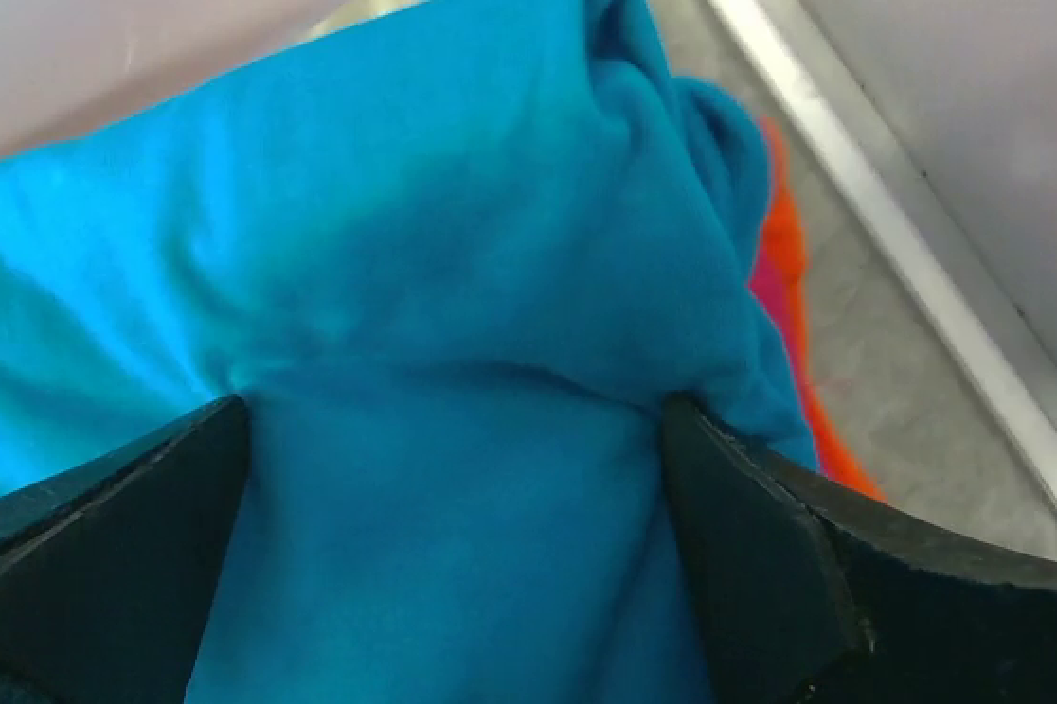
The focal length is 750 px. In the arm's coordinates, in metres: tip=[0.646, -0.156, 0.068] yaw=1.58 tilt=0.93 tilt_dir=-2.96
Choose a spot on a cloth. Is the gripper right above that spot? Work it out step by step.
Cloth: at (453, 229)
Going straight down, the gripper lands at: (452, 417)
Offset right in the picture ~ 0.004 m
Offset up in the picture ~ 0.035 m
Picture right, in the arm's axes = (cos(yaw), sin(yaw)) = (cos(1.58), sin(1.58)) = (-0.009, 1.000)
Picture up, in the arm's axes = (-sin(yaw), cos(yaw)) = (-1.000, -0.009)
Move = offset right * picture right + offset up * picture up = 0.004 * (-0.009, 1.000) + 0.035 * (-1.000, -0.009) = (-0.035, 0.004) m
New position = tip + move = (0.646, -0.156) + (-0.035, 0.004) = (0.611, -0.152) m
Length of the move = sqrt((-0.035)**2 + 0.004**2) = 0.035 m
Lined up (within 0.02 m)? 0.035 >= 0.02, so no
